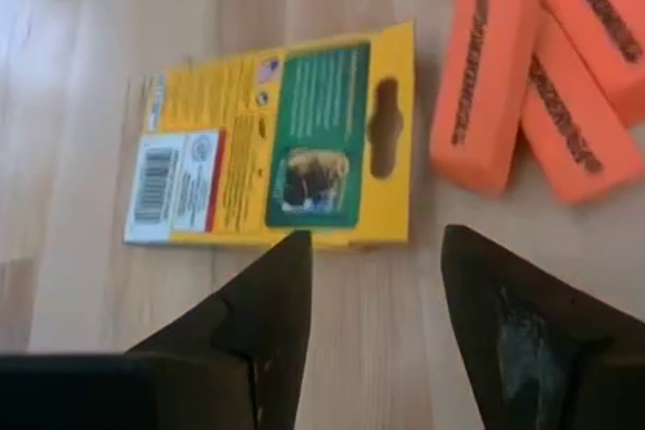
**Question:** If the gripper sweeps from the far right of the camera view to the far left, does it pass the eraser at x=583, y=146 after or before passing its current position?
[a] before
[b] after
**Answer:** a

**Question:** If the image were rotated a full 360 degrees, which side would the orange stub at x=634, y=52 be on, right or left?
[a] left
[b] right
**Answer:** b

**Question:** Tapping the orange stub on its right edge sends it which way, toward the centre or away from the centre of the image?
[a] away from the centre
[b] toward the centre
**Answer:** b

**Question:** If the gripper moved sideways into the eraser, which side of the gripper, right or left, would lead into the contact, as the camera sees it?
[a] left
[b] right
**Answer:** b

